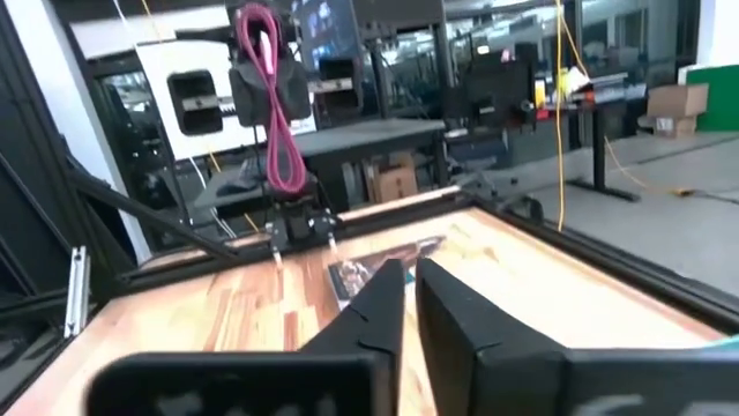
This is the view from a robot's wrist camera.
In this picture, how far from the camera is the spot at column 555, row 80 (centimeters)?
274.2 centimeters
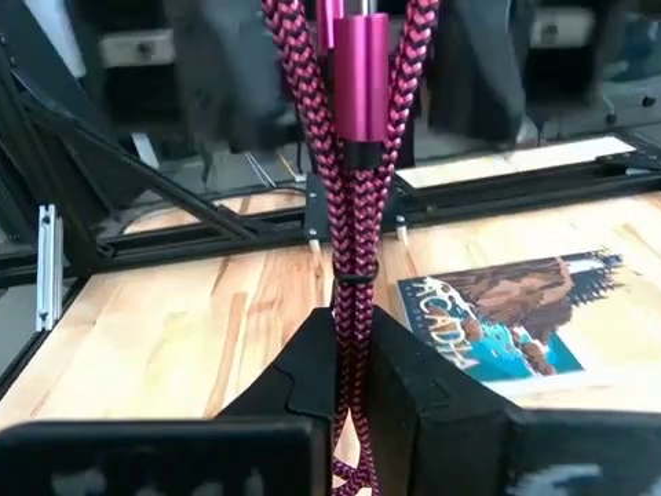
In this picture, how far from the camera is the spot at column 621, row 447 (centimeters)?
3.6 centimeters
